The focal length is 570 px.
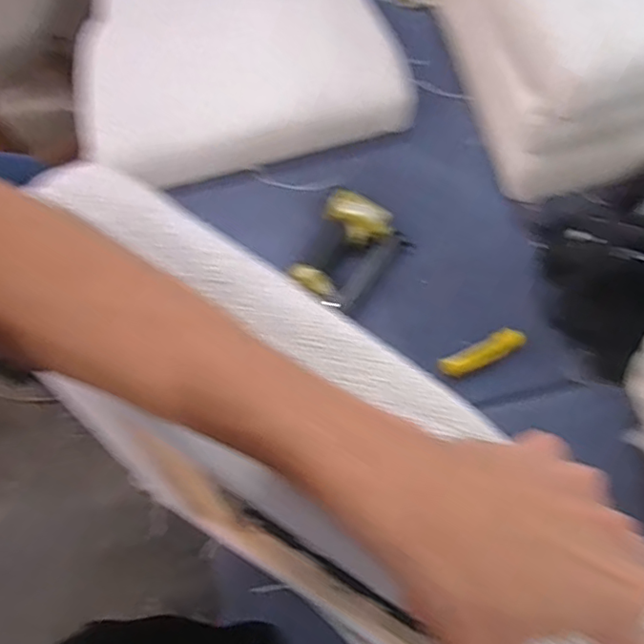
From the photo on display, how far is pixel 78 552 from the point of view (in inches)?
65.83

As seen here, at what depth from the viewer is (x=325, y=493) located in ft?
0.635

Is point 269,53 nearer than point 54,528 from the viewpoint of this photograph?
Yes

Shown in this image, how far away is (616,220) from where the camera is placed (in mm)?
830

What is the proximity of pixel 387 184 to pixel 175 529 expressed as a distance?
100.9cm

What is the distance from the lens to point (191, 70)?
1031mm

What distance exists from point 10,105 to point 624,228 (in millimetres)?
1817

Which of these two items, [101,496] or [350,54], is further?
[101,496]

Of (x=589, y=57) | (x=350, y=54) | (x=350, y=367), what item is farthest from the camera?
(x=350, y=54)

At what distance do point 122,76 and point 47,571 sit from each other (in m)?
1.373

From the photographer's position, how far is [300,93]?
1.015 m

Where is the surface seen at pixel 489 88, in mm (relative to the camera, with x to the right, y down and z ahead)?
(267, -366, 913)

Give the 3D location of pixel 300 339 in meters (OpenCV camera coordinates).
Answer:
(-0.010, 0.009, 0.266)

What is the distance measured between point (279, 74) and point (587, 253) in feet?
1.972

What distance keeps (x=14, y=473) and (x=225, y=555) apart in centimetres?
122.8

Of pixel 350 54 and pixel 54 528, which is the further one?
pixel 54 528

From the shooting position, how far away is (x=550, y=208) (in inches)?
34.46

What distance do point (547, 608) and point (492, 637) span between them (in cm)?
2.2

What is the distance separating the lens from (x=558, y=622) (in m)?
0.195

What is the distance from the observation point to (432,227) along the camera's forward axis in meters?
0.890

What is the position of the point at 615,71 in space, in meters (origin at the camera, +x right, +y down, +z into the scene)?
(0.361, -0.305, 0.699)

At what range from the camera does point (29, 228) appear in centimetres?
22.1

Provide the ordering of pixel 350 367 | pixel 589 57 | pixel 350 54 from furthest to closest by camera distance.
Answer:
pixel 350 54 > pixel 589 57 > pixel 350 367
